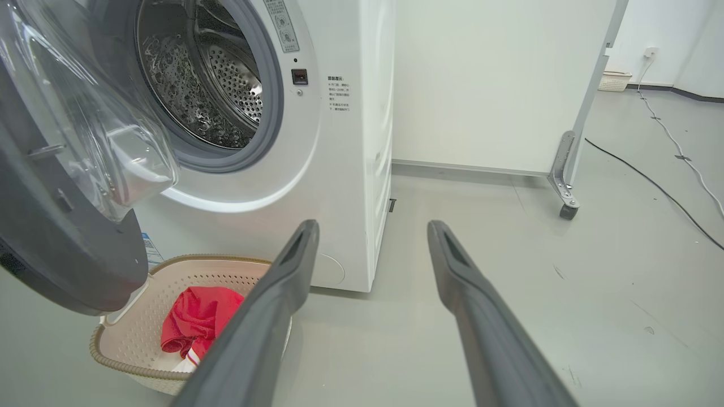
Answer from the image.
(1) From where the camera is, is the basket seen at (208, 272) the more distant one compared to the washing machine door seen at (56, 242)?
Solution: Yes.
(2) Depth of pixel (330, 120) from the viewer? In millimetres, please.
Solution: Roughly 398 millimetres.
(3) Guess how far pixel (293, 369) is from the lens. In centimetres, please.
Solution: Roughly 50.8 centimetres.
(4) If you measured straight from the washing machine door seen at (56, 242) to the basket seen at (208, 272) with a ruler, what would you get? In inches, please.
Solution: Roughly 14.6 inches.
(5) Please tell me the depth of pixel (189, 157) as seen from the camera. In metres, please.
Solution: Roughly 0.503 metres.
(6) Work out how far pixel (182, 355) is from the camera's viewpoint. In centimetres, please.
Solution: Roughly 49.3 centimetres.
